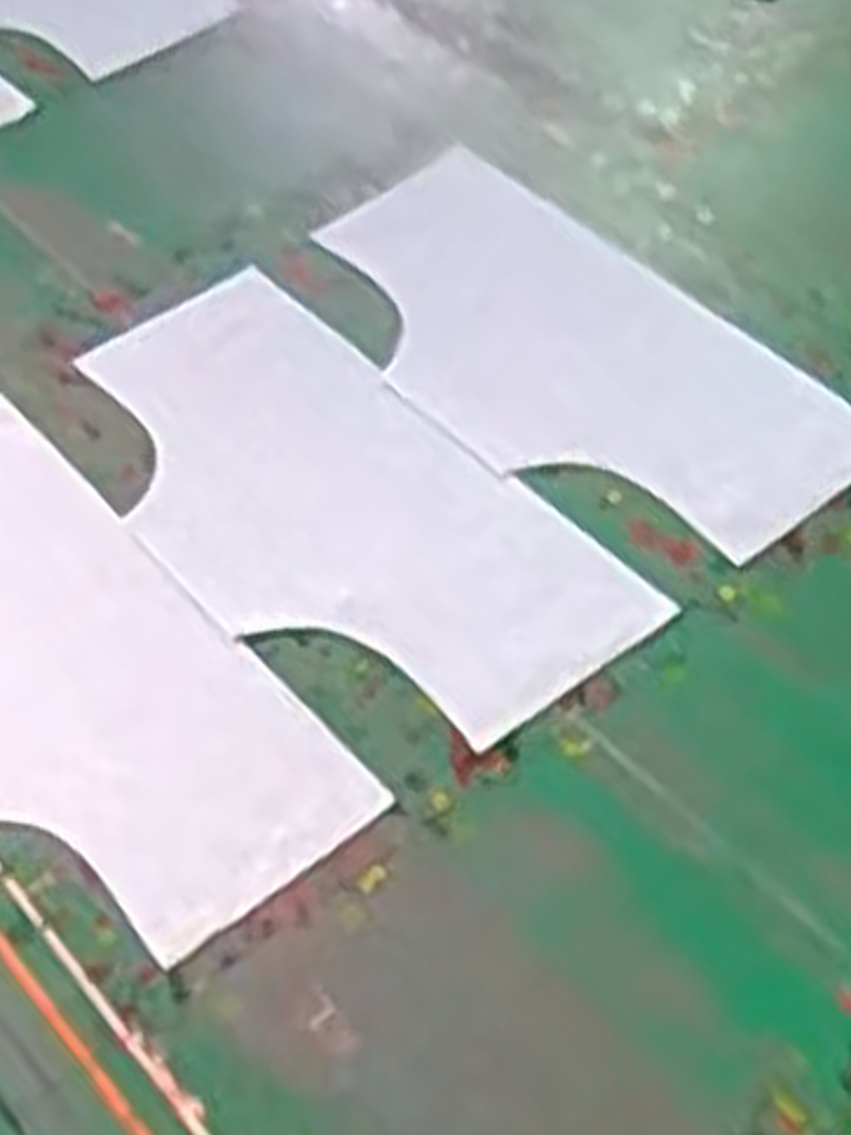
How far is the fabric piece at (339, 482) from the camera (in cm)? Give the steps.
Edge pixels: (107, 341), (556, 703)
True size ~ 26.3 cm
Apparent size = sqrt((556 - 107)**2 + (703 - 341)**2) = 577 px
Focal length ~ 1850 px
Depth = focal length * true size / apparent size = 1850 * 26.3 / 577 = 84.3 cm
